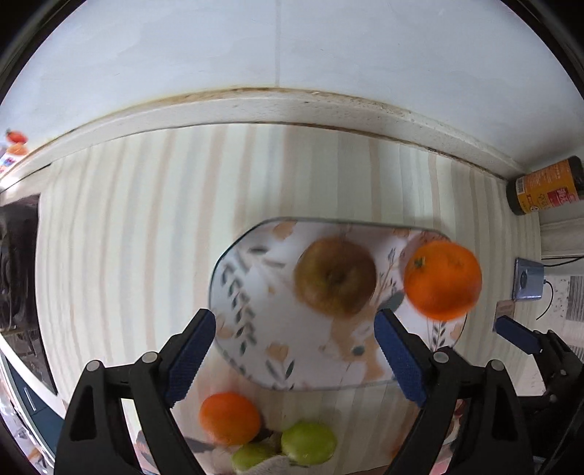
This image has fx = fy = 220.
distance camera the striped counter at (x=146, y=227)
Answer:
20.4 cm.
Which is nearest the camera out of the brownish apple and the floral plate?
Answer:
The brownish apple.
Measure the width of the brownish apple from the image.
Answer:
6.0 cm.
